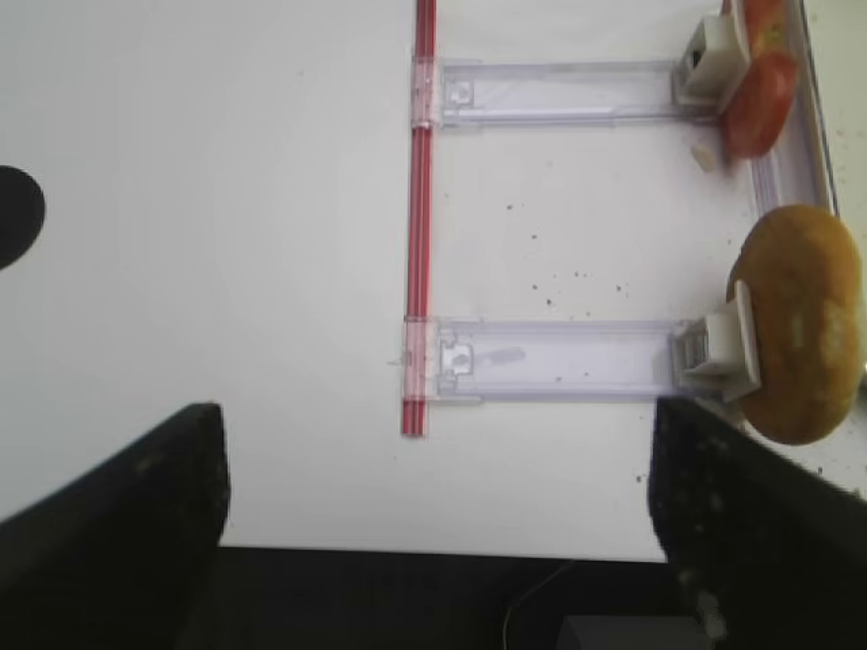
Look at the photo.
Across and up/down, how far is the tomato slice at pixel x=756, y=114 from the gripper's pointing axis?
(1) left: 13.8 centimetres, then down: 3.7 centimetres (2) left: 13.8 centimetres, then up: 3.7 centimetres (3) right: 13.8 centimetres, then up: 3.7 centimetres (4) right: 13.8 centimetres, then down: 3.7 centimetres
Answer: (3)
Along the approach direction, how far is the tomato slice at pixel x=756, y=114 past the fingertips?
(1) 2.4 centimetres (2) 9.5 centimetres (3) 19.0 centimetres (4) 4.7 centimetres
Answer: (3)
